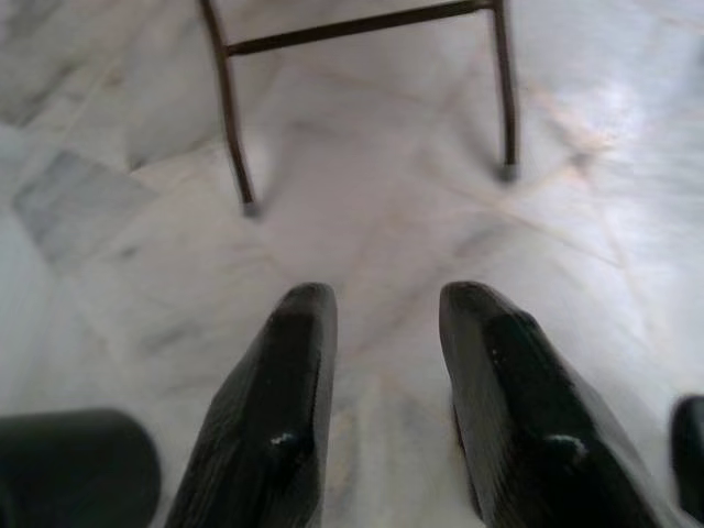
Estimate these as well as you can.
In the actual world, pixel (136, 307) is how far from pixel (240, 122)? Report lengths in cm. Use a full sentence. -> The 3D distance between pixel (136, 307) and pixel (240, 122) comes to 38.1 centimetres.
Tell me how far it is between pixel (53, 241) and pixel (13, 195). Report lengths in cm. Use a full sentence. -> Going straight from pixel (53, 241) to pixel (13, 195) covers 12.9 centimetres.
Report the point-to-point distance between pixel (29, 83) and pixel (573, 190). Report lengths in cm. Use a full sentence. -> Pixel (29, 83) and pixel (573, 190) are 101.9 centimetres apart.
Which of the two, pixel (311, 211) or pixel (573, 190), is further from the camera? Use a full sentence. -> Between pixel (311, 211) and pixel (573, 190), the one lying at greater depth is pixel (311, 211).
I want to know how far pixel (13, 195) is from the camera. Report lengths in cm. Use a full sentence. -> The distance from the camera to pixel (13, 195) is 85.2 centimetres.
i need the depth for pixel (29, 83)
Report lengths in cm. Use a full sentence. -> Looking through the camera, pixel (29, 83) is about 87.8 centimetres away.
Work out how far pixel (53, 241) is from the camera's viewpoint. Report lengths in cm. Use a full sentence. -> Seen from the camera, pixel (53, 241) lies at a depth of 82.9 centimetres.
